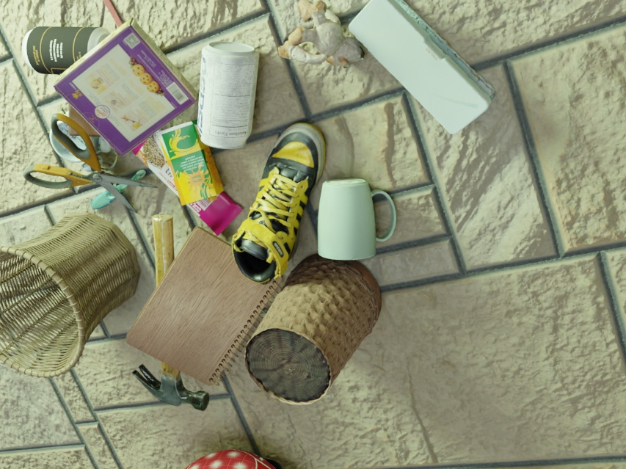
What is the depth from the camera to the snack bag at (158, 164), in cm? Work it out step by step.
Edges: (145, 140), (231, 223)
Real span parallel to the image plane ≈ 18.6 cm
Span in the image = √((231 - 145)² + (223 - 140)²) = 120 px
Focal length ≈ 670 px
Depth = focal length × real span / span in the image = 670 × 18.6 / 120 = 103.9 cm
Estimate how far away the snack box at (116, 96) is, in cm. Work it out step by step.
Edges: (92, 49), (159, 129)
Real span parallel to the image plane ≈ 15.1 cm
Span in the image = √((159 - 92)² + (129 - 49)²) = 104 px
Depth = focal length × real span / span in the image = 670 × 15.1 / 104 = 97.3 cm
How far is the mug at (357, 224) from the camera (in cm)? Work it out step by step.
Edges: (355, 178), (355, 260)
Real span parallel to the image plane ≈ 11.5 cm
Span in the image = 260 - 178 = 82 px
Depth = focal length × real span / span in the image = 670 × 11.5 / 82 = 94.0 cm
